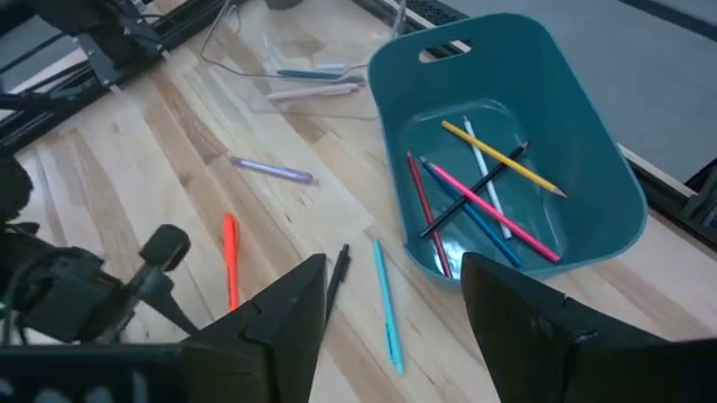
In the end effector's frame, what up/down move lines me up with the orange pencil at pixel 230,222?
Down by 0.131 m.
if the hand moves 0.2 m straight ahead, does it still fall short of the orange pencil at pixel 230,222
Yes.
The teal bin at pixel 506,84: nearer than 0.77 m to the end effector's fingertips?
Yes.
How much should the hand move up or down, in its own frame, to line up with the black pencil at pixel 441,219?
Down by 0.105 m.
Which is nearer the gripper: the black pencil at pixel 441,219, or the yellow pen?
The black pencil.
